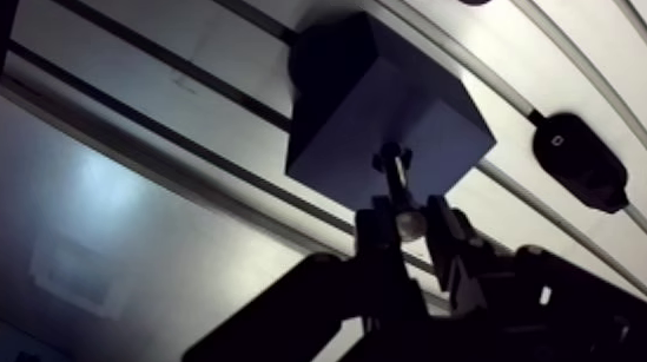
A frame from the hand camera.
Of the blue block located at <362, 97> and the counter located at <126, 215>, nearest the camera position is the blue block.
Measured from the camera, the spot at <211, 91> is 26.9 centimeters away.
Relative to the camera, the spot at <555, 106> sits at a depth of 27.1 centimeters.
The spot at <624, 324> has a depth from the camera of 9.4 centimeters.
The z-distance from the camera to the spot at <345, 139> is 20.7 centimeters.
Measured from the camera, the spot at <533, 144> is 28.9 centimeters away.
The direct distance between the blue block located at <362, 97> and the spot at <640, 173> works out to 26.9 centimeters.
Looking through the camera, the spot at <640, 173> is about 30.5 centimeters away.
